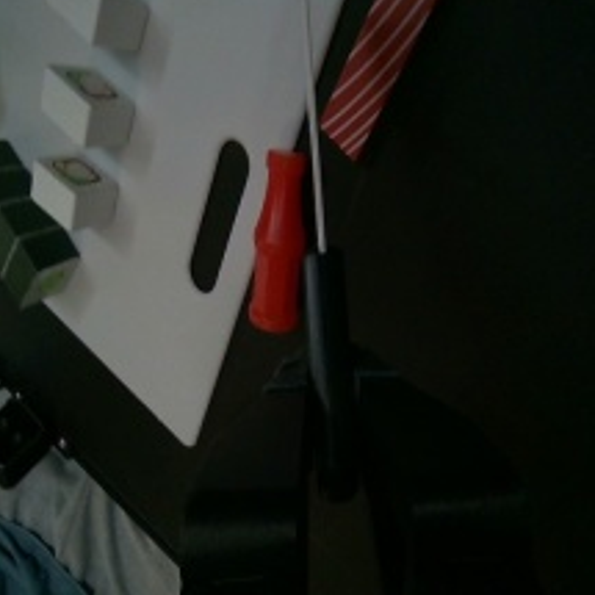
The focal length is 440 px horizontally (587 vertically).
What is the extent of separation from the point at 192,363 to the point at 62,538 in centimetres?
44.4

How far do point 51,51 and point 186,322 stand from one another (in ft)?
0.528

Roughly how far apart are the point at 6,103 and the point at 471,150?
31.9 centimetres

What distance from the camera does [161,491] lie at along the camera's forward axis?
35.3 cm

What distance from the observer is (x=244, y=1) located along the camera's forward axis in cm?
23.3

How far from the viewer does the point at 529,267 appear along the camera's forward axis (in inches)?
8.11

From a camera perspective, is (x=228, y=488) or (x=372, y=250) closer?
(x=228, y=488)

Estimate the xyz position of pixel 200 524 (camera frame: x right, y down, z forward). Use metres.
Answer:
(-0.016, 0.029, 0.073)

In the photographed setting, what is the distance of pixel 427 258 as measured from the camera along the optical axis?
22.6 cm

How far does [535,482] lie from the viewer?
22.8 cm

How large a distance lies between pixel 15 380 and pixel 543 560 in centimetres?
44.3

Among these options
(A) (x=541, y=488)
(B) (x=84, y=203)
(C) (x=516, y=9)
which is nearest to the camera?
(C) (x=516, y=9)

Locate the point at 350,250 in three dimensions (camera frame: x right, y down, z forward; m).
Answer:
(0.029, -0.020, 0.243)

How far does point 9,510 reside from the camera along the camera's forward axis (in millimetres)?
624

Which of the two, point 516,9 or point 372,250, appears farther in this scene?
point 372,250

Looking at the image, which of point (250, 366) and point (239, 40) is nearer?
point (239, 40)

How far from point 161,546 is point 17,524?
1.245ft

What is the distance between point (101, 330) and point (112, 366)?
2.3 cm

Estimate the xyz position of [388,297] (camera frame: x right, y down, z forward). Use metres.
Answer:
(0.050, 0.000, 0.239)

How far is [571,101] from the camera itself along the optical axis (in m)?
0.186

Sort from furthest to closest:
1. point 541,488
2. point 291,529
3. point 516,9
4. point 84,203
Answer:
point 84,203 → point 541,488 → point 516,9 → point 291,529

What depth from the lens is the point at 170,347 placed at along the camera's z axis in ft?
1.020

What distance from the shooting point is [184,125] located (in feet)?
0.871
